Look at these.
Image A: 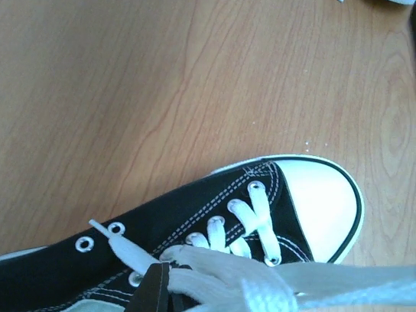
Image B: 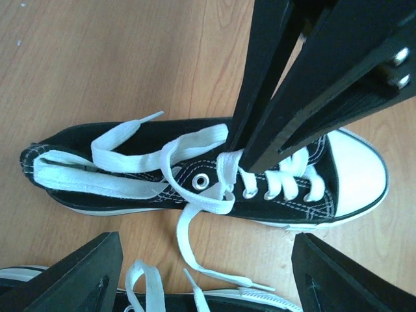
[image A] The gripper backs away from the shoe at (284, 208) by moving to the left.
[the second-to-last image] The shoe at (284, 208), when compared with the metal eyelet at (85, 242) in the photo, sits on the right.
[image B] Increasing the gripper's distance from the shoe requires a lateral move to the right.
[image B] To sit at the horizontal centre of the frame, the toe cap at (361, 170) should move left.
